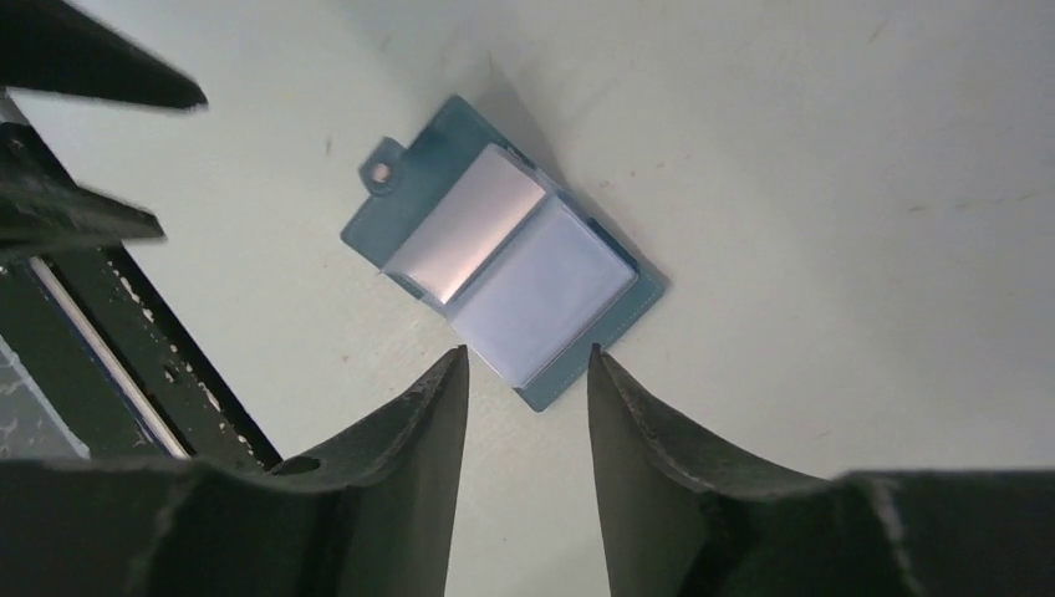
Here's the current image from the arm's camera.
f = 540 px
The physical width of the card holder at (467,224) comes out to 0.103 metres.
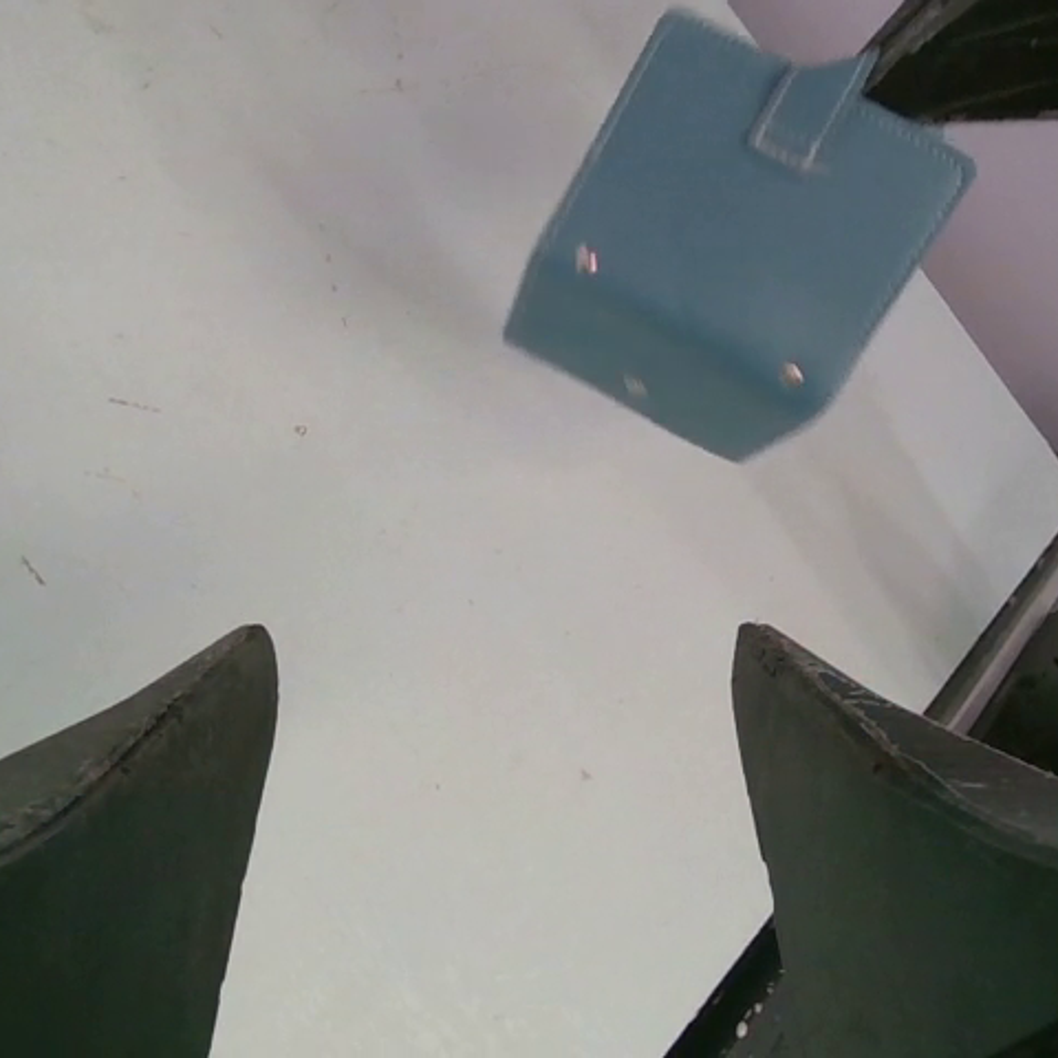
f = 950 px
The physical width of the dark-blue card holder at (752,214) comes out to 0.101 metres.
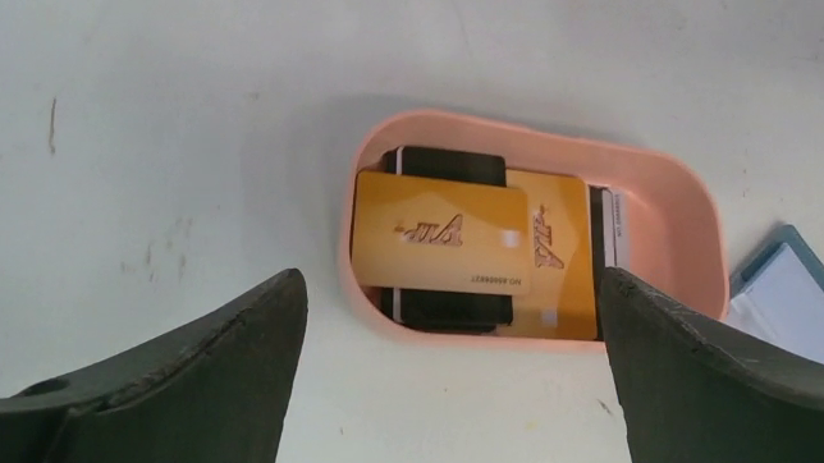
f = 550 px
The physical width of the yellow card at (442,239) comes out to 0.053 metres.
